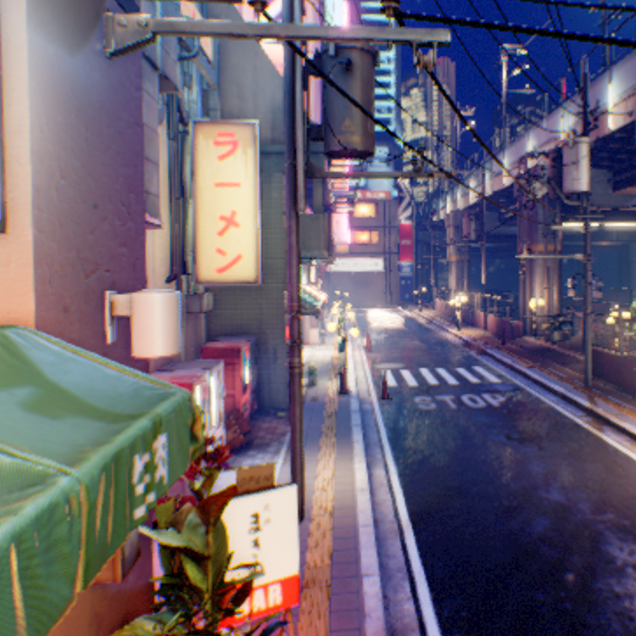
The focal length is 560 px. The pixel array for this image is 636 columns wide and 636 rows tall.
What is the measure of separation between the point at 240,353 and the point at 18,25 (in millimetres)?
11080

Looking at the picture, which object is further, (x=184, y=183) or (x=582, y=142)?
(x=582, y=142)

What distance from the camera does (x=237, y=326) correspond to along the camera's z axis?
16.1m

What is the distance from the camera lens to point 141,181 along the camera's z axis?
14.6 feet

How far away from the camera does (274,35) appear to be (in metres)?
3.74

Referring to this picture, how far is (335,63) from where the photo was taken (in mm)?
8107

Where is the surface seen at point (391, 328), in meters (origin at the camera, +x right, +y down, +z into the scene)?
(5.31, 0.66, 38.66)

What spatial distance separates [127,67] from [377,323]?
129 feet

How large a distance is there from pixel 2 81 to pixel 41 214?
647 mm

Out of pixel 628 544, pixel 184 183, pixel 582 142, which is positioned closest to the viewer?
pixel 628 544

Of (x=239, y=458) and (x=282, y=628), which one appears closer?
(x=282, y=628)

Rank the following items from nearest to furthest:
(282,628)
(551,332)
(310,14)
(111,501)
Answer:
(111,501)
(282,628)
(551,332)
(310,14)

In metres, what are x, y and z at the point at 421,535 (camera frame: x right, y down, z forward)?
(1.62, 3.27, 8.57)

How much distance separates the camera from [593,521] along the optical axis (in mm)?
8487

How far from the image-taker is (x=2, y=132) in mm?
2935

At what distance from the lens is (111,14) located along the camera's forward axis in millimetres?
3775

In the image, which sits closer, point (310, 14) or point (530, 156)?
point (530, 156)

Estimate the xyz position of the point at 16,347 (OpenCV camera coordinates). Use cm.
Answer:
(-130, 12, 277)

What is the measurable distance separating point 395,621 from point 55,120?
6075 mm

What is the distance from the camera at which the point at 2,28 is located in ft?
9.57

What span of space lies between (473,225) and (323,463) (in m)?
24.1

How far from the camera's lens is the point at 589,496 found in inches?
369

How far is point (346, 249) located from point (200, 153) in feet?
133
